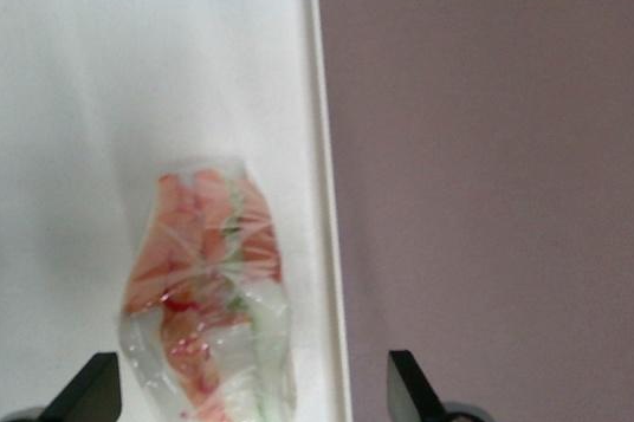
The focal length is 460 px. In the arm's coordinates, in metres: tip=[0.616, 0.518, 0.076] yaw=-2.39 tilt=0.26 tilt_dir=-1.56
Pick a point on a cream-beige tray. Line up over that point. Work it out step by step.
Cream-beige tray: pixel (45, 57)
Going straight down, the gripper lands at: (250, 337)
Gap right in the picture ≈ -0.093 m
Gap up in the picture ≈ 0.128 m
Picture right, in the arm's axes = (cos(yaw), sin(yaw)) = (cos(-2.39), sin(-2.39)) = (-0.731, -0.683)
Picture up, in the arm's axes = (-sin(yaw), cos(yaw)) = (0.683, -0.731)
Move = gap right × picture right + gap up × picture up = -0.093 × (-0.731, -0.683) + 0.128 × (0.683, -0.731) = (0.155, -0.030) m
Goal = tip + move = (0.616, 0.518) + (0.155, -0.030) = (0.771, 0.488) m
Distance to move = √(0.155² + (-0.030)²) = 0.158 m
Lined up already (within 0.02 m)? 0.158 ≥ 0.02, so no
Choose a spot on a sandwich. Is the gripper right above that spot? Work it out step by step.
Sandwich: pixel (208, 317)
Going straight down, the gripper lands at: (250, 337)
Gap right in the picture ≈ -0.016 m
Gap up in the picture ≈ 0.009 m
Picture right, in the arm's axes = (cos(yaw), sin(yaw)) = (cos(-2.39), sin(-2.39)) = (-0.731, -0.683)
Picture up, in the arm's axes = (-sin(yaw), cos(yaw)) = (0.683, -0.731)
Move = gap right × picture right + gap up × picture up = -0.016 × (-0.731, -0.683) + 0.009 × (0.683, -0.731) = (0.018, 0.004) m
Goal = tip + move = (0.616, 0.518) + (0.018, 0.004) = (0.634, 0.522) m
Distance to move = √(0.018² + 0.004²) = 0.018 m
Lined up (within 0.02 m)? 0.018 < 0.02, so yes
